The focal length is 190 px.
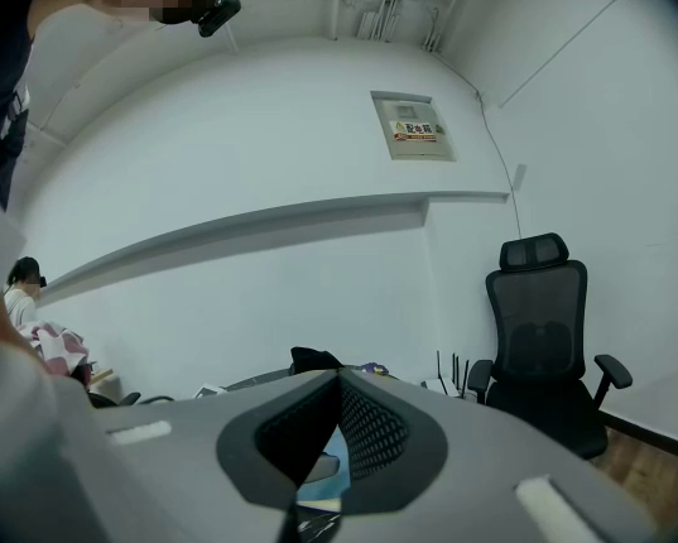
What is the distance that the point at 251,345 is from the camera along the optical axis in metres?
0.912

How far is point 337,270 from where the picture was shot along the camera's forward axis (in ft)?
3.244

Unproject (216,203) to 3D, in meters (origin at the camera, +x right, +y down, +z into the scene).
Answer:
(-0.580, -0.325, 0.798)

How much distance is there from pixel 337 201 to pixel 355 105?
2.067 ft

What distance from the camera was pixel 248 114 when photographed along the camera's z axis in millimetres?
845

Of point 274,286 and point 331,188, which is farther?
point 274,286

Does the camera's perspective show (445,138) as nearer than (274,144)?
No

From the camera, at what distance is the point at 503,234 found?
1.001 m

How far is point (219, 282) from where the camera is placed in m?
0.918

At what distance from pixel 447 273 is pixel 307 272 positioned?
2.451ft

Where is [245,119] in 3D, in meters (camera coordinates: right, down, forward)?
(-0.514, -0.845, 0.842)

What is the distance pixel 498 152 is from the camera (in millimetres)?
985

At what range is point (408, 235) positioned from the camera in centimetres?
104.5

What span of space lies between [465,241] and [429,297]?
1.249 feet

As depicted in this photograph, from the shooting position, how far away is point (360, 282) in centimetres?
99.7

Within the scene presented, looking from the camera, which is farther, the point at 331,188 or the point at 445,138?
the point at 445,138

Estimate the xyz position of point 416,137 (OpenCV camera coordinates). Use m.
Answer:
(0.458, -0.814, 0.976)

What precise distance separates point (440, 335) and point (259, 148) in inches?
55.81

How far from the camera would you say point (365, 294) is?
995 mm

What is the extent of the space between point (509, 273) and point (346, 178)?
955 mm

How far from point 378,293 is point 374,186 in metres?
0.547
